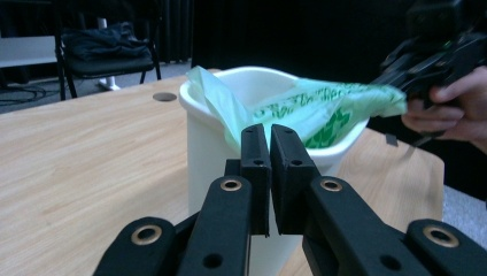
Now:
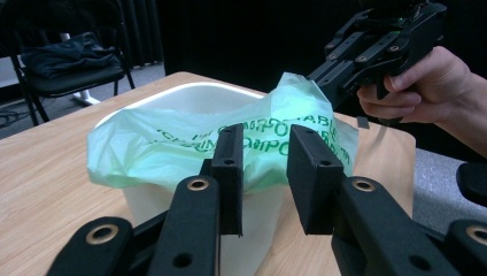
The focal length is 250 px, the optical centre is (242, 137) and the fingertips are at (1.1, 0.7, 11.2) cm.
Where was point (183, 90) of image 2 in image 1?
[246, 72]
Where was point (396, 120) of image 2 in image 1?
[437, 134]
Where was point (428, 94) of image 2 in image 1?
[470, 111]
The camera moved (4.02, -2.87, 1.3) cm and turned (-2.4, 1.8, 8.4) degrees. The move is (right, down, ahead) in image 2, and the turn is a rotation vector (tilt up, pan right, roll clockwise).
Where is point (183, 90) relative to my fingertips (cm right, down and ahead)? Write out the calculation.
Match in image 1: (246, 72)
Lens distortion: small
Corrected for the turn = (246, 72) rotated by (2.4, -1.8, -8.4) degrees = (228, 61)
Shift in x = 228 - 183 = 45 px
Pixels from centre = 228 - 242 = -14 px
Depth = (focal length · move right - pixels from centre · move ahead) / shift = (250 · 4.02 - (-14) · 1.3) / 45 = (1005 - (-18.2)) / 45 = 1023.2 / 45 = 22.7 cm
Right of the camera = (x - centre x) · depth / focal length = (183 - 242) · 22.7 / 250 = -5.4 cm
Down from the camera = (y - centre y) · depth / focal length = (90 - 137) · 22.7 / 250 = -4.3 cm
From the fingertips = (right, down, depth) - fingertips = (-5.4, -4.3, 22.7) - (1.1, 0.7, 11.2) = (-6.5, -5.0, 11.5) cm
Between the fingers? no
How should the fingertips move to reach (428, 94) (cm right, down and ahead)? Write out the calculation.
Match in image 1: (470, 111)
Lens distortion: small
Corrected for the turn = (470, 111) rotated by (2.4, -1.8, -8.4) degrees = (451, 69)
Shift in y = 69 - 94 = -25 px
Pixels from centre = 69 - 137 = -68 px
Depth = (focal length · move down - pixels from centre · move ahead) / shift = (250 · (-2.87) - (-68) · 1.3) / (-25) = (-717.5 - (-88.4)) / (-25) = -629.1 / (-25) = 25.2 cm
Right of the camera ≈ 19.1 cm
Down from the camera ≈ -4.4 cm
From the fingertips = (right, down, depth) - fingertips = (19.1, -4.4, 25.2) - (1.1, 0.7, 11.2) = (18.0, -5.1, 14.0) cm
Between the fingers? no
